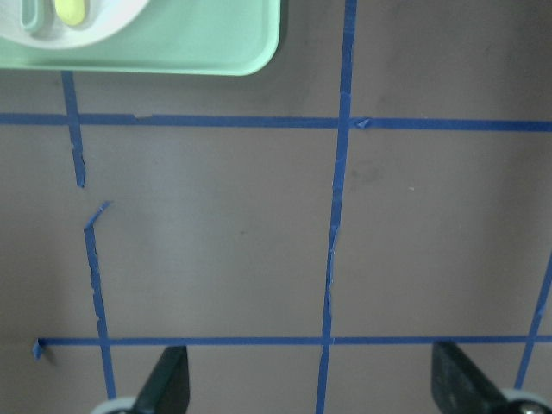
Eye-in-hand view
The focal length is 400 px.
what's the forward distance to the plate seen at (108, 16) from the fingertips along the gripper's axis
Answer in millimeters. 180 mm
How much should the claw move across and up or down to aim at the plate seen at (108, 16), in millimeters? 150 mm to the left and 194 mm up
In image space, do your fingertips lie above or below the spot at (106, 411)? above
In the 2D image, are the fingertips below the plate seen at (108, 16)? yes
